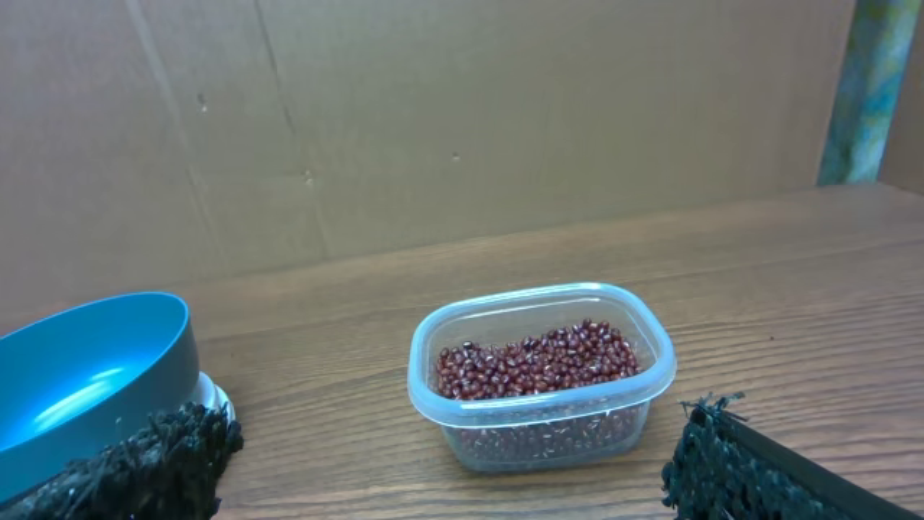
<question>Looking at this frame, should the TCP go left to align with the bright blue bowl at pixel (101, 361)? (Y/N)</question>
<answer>Y.</answer>
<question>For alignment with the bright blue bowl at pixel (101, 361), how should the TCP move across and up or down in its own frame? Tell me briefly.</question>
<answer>Move the gripper 291mm to the left and 162mm down.</answer>
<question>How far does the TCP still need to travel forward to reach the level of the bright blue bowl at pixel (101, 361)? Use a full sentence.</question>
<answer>To be level with the bright blue bowl at pixel (101, 361), the gripper must still advance 233mm.</answer>
